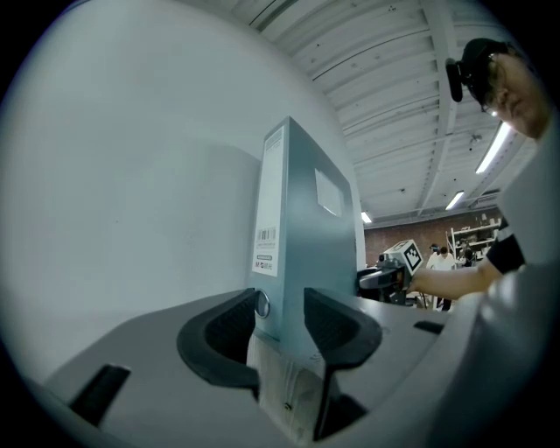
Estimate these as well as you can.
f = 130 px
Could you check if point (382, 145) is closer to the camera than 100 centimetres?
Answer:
No.
